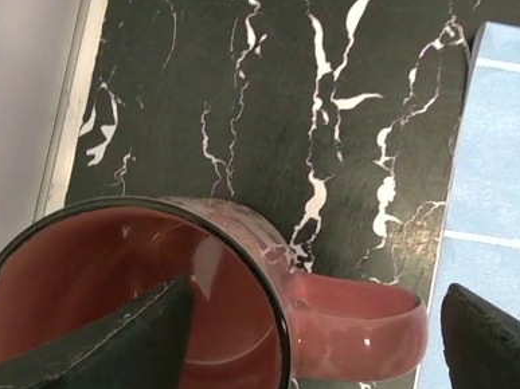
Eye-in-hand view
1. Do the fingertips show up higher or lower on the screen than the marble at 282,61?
Lower
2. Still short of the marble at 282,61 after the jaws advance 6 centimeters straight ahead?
Yes
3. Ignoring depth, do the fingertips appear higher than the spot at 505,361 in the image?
Yes
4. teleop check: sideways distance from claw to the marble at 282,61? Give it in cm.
1.7 centimeters to the left
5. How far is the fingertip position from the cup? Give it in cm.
11.4 centimeters
